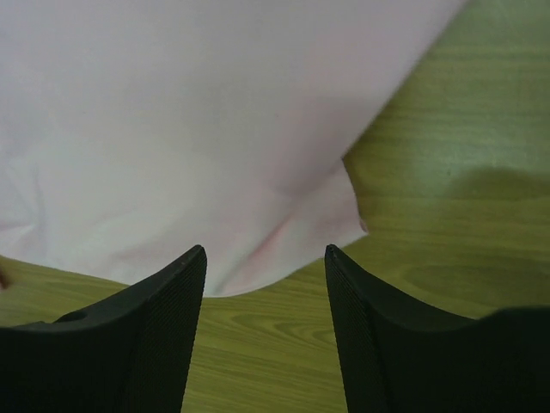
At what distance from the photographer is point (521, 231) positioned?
17.6 centimetres

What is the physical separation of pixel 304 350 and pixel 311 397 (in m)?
0.063

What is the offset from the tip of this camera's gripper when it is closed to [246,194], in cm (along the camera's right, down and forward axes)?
(-1.3, -2.8, 5.9)

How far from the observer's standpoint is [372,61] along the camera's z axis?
0.507 ft

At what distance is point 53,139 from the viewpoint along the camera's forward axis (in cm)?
22.6

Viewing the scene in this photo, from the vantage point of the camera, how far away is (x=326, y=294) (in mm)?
233

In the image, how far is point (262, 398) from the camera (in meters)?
0.319

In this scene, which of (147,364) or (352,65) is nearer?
(147,364)

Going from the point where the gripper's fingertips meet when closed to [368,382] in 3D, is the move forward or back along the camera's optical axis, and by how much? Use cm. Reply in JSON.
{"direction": "back", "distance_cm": 6.9}

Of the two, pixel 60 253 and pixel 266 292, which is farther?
pixel 60 253

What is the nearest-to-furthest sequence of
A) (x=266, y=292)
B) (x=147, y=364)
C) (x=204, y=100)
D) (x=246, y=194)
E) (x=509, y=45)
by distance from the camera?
(x=147, y=364)
(x=509, y=45)
(x=204, y=100)
(x=246, y=194)
(x=266, y=292)

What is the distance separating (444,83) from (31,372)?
6.77 inches

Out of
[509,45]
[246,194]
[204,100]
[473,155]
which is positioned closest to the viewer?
[509,45]

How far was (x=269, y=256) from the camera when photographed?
8.98 inches

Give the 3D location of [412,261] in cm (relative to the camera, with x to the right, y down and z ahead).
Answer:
(8.1, 3.2, 20.2)

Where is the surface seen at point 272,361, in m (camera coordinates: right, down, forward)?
(-0.004, 0.130, 0.286)

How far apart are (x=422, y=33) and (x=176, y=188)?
0.161 m

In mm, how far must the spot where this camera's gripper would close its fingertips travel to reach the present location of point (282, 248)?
73

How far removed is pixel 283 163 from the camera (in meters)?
0.192

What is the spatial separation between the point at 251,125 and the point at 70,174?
144mm

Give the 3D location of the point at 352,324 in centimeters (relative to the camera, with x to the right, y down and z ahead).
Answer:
(2.1, 3.3, 9.5)

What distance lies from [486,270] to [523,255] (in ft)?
0.066

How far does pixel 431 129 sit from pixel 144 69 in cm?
15.5

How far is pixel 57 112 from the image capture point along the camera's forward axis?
21.4cm

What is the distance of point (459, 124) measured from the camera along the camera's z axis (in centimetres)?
15.8

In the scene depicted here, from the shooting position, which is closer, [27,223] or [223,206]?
[223,206]

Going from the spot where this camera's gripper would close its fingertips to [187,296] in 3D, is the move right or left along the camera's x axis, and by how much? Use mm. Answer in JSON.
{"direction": "left", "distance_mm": 26}
